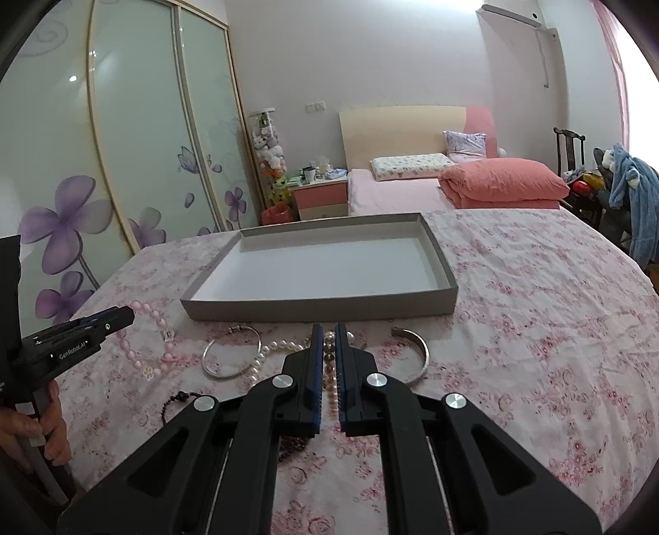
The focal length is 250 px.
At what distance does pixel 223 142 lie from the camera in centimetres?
172.9

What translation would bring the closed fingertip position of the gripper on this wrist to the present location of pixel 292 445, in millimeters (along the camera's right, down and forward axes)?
(-28, 95, 24)

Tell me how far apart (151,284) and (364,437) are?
1.520ft

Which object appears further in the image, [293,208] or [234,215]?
[293,208]

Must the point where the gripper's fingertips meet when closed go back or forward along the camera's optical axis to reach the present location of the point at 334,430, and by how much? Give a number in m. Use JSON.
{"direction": "forward", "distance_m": 0.035}

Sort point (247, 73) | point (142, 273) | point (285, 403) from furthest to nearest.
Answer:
point (247, 73), point (142, 273), point (285, 403)

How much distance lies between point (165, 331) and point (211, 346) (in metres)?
0.09

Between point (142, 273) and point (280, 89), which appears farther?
point (280, 89)

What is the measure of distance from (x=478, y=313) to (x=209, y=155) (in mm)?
1836

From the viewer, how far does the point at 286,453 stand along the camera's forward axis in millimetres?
147

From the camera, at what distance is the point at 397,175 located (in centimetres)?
175.8

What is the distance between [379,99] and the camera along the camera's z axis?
187.7 cm

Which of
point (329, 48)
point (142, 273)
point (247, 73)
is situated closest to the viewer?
point (142, 273)

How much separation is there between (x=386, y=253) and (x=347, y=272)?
2.73 inches

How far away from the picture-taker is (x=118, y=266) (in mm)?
793

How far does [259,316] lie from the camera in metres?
0.27

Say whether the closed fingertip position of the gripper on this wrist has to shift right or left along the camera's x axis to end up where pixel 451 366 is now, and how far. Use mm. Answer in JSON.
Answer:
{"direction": "right", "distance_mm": 105}

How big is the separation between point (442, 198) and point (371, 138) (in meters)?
1.02

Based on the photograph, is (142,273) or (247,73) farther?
(247,73)

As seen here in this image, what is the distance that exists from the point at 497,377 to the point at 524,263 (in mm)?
206

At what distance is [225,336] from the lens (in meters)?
0.27

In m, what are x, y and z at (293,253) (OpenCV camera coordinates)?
(-0.058, -0.022, 0.411)

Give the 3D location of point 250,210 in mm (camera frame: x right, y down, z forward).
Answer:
(-704, -508, 2177)

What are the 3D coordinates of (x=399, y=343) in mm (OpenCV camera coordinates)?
(67, 72, 227)

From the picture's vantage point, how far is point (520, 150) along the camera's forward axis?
1.87m

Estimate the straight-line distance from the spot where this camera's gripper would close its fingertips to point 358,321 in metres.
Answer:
0.14

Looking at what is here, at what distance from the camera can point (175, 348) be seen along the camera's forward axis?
0.26 meters
